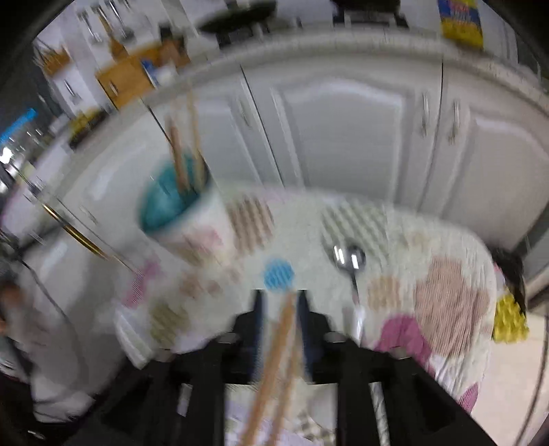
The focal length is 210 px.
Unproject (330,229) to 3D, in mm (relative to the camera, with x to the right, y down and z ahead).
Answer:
(77, -21, 298)

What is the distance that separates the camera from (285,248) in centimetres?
30.2

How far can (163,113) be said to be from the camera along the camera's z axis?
1.882 ft

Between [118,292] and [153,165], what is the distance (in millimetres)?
547

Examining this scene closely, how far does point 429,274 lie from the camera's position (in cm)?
21.7

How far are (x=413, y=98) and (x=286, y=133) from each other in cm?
33.7

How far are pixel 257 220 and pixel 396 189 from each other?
1.346 feet

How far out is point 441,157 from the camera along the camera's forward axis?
0.350 m

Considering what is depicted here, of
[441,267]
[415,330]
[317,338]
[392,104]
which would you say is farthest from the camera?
[392,104]

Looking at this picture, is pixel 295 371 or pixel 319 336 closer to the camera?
pixel 319 336

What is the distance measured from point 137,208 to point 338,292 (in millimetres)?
765

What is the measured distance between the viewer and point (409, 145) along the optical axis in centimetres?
37.6

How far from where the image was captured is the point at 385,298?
0.732 feet

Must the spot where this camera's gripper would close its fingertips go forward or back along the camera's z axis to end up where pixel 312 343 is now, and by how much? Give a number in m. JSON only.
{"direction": "back", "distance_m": 0.051}

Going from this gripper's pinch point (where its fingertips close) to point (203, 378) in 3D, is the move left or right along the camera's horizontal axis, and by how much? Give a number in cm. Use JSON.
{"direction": "left", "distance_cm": 2.4}

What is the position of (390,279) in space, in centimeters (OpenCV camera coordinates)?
(14.2, 4.5, 23.3)

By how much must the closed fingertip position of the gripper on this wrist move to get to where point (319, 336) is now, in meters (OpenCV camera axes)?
(0.017, 0.003, -0.047)

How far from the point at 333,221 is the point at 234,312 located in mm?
191

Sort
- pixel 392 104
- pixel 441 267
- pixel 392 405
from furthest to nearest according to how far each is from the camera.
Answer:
pixel 392 104 > pixel 441 267 > pixel 392 405

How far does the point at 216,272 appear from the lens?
305 millimetres

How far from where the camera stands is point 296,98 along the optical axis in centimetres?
40.6

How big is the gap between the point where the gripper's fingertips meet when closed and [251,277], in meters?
0.166

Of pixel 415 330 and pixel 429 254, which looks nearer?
pixel 415 330

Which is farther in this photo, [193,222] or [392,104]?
[392,104]

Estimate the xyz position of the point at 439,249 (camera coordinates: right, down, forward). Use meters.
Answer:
(0.224, 0.009, 0.228)

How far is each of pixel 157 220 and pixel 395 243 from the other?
33.6cm

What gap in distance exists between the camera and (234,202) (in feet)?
1.276
